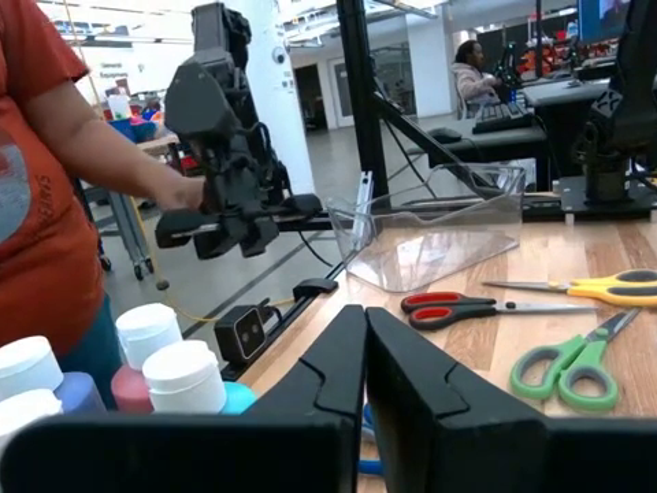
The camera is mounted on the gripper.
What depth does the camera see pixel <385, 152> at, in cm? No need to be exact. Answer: 82
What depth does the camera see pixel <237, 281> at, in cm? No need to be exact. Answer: 265
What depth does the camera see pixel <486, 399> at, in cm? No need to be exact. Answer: 6
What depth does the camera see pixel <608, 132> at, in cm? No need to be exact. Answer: 62
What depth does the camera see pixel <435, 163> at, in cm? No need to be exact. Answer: 79
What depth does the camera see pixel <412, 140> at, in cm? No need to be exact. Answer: 76
